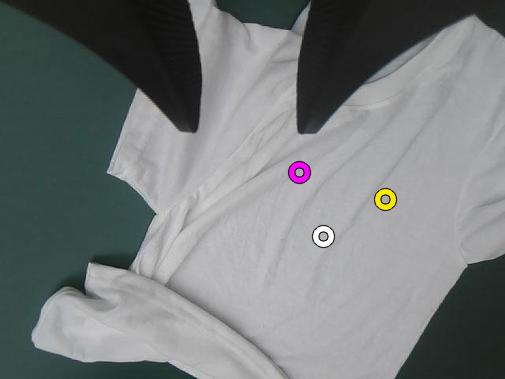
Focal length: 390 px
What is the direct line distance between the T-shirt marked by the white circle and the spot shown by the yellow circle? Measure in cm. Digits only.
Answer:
7.4
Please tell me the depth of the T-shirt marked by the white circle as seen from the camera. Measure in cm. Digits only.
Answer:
41.1
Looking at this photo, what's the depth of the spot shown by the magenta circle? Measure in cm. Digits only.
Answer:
38.1
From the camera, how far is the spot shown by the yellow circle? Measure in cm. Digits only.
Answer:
40.3
